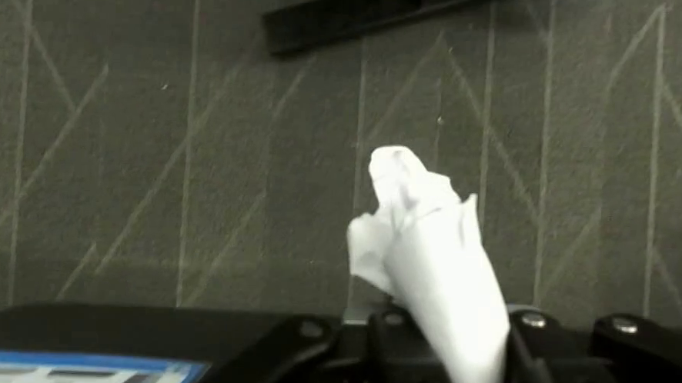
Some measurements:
Q1. What is the distance between the spot at pixel (606,291) and the spot at pixel (82,237), measured point to point?
A: 55.1 inches
B: 37.6 inches
A1. B

Q2. Check whether the distance from the camera to the spot at pixel (82,237) is below 70 inches.
A: Yes
B: No
A2. A

Q3. Which is further off, the spot at pixel (531,371) or the spot at pixel (545,214)?
A: the spot at pixel (531,371)
B: the spot at pixel (545,214)
A3. B

Q4. Along the viewing direction, how far away is the spot at pixel (108,214)?
A: 27.5 inches
B: 39.8 inches
A4. B

